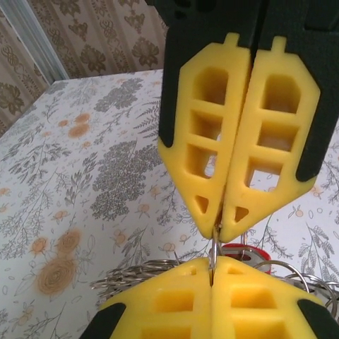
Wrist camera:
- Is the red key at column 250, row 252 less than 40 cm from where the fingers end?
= Yes.
